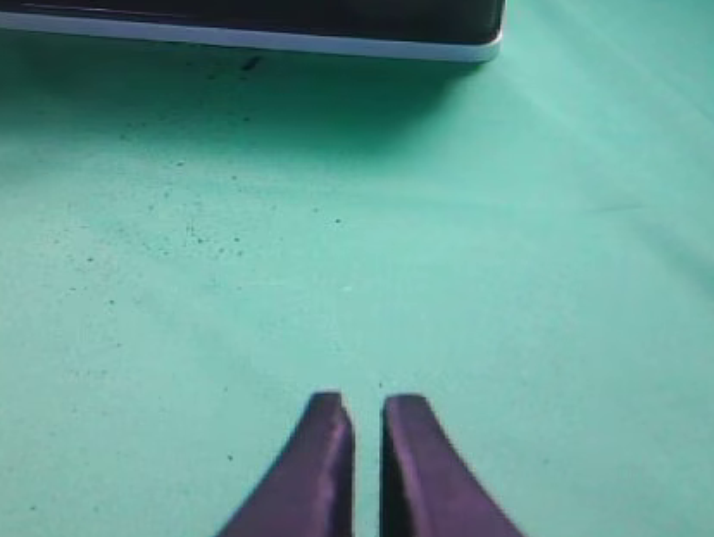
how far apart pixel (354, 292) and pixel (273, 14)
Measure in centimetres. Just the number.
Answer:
22.1
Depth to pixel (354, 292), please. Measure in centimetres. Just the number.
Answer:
35.2
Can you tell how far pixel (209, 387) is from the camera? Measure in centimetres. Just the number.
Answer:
31.4
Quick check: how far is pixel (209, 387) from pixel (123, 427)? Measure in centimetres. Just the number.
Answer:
3.2
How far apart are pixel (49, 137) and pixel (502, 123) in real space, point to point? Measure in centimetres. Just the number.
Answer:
23.7
